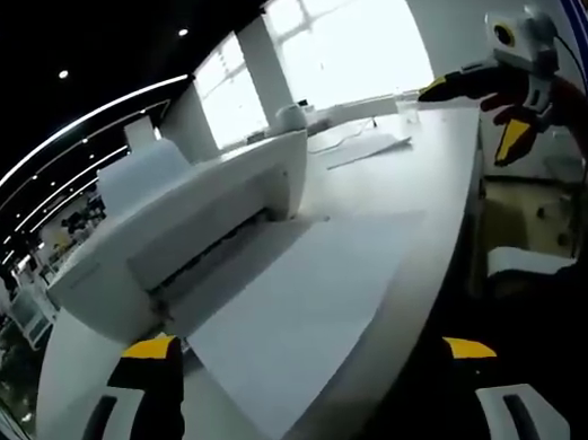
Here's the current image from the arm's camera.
Between the surface at 99,240 and the surface at 103,280, what's the distance?
4.3 cm
Roughly how far is the surface at 418,184 from the surface at 247,274 in the actual scene?
32.7 cm
Could you figure out which of the surface at 99,240 and the surface at 229,370 is farther away?
the surface at 99,240
Could you estimate how far the surface at 472,357 is from the camera?
6.4 cm
